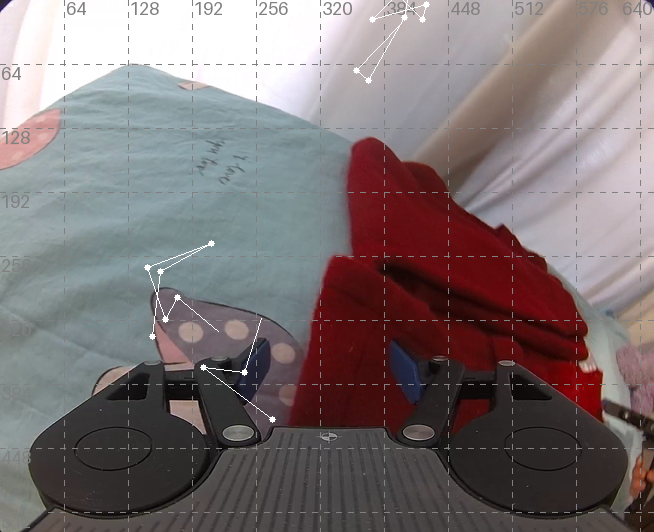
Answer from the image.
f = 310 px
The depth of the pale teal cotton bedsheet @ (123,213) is 202mm.
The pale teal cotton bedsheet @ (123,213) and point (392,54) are 371mm apart.
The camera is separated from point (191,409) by 149mm.
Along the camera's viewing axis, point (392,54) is 328mm out.
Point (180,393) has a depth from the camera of 90mm.
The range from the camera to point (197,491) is 44mm.
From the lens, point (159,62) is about 344mm away.
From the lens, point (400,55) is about 328mm away.
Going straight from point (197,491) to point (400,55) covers 459mm.
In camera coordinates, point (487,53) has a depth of 291mm.
